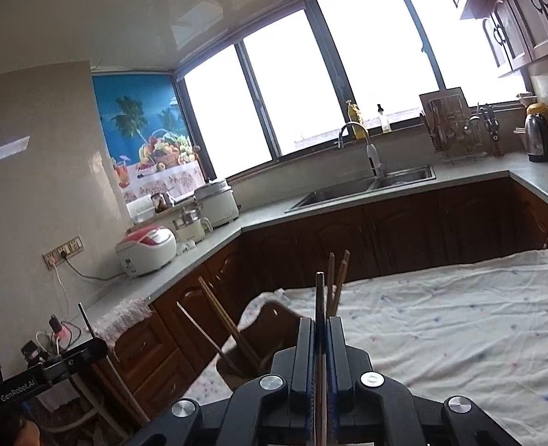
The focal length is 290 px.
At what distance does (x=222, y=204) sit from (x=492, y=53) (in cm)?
197.1

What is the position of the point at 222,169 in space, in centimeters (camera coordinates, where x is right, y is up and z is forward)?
(-44.8, 46.1, 241.8)

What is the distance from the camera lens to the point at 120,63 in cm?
167.8

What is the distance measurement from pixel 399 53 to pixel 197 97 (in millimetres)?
1655

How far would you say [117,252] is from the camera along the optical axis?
4.469 feet

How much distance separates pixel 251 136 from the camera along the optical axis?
2.194 metres

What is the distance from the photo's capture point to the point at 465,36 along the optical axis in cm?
123.9

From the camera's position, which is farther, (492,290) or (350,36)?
(350,36)

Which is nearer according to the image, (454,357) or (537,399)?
(537,399)

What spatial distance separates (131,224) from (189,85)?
140.0cm

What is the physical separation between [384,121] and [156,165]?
1598mm

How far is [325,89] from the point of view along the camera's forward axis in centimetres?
182.0

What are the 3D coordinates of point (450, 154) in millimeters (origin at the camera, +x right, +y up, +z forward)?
(921, 393, 1287)

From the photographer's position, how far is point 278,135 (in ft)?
6.904

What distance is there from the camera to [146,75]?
6.463 ft

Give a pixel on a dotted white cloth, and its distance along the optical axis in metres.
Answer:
(496, 342), 0.291 metres

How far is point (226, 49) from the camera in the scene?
6.607ft

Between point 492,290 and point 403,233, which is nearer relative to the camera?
point 492,290
